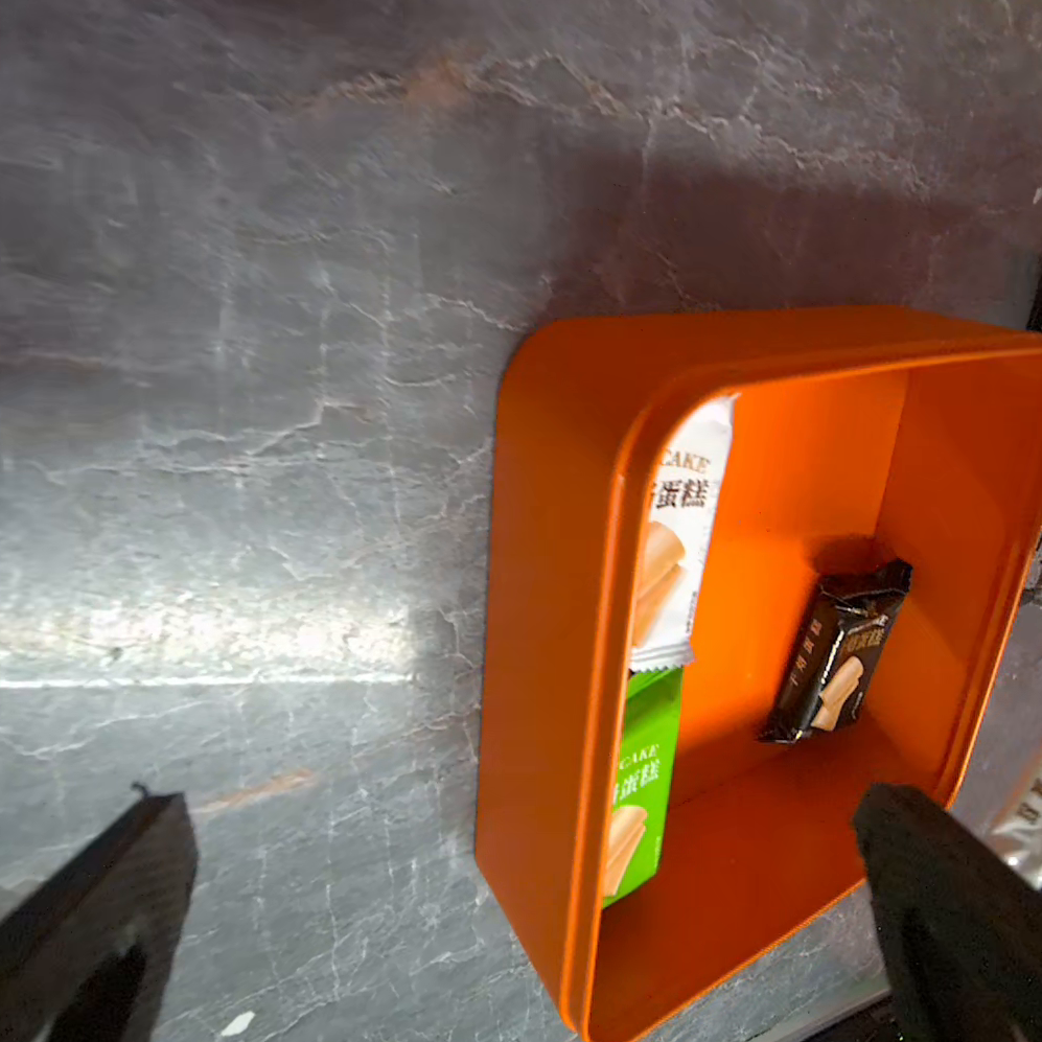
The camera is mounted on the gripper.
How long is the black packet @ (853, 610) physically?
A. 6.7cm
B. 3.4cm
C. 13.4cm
A
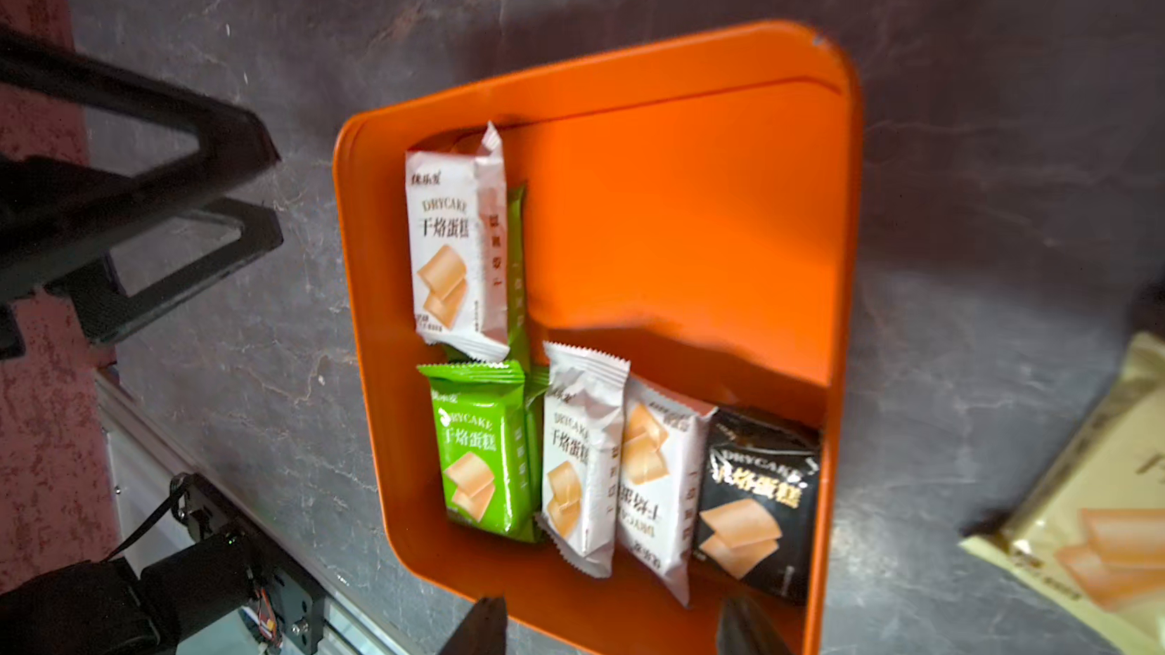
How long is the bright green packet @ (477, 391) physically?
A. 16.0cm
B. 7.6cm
B
